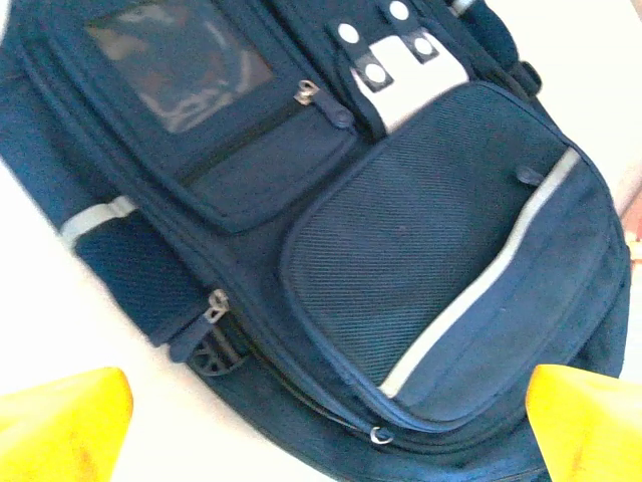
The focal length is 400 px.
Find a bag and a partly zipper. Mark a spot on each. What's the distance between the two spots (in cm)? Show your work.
Bag: at (331, 198), depth ≈ 23.8 cm
Partly zipper: at (308, 94), depth ≈ 25.1 cm
Gap in the image plane ≈ 6.9 cm
Depth gap = 25.1 − 23.8 = 1.3 cm
Distance = √(gap in the image plane² + depth gap²) = √(6.9² + 1.3²) = 7.0 cm
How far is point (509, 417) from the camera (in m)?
0.237
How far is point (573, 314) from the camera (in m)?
0.258
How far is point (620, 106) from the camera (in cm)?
48.2
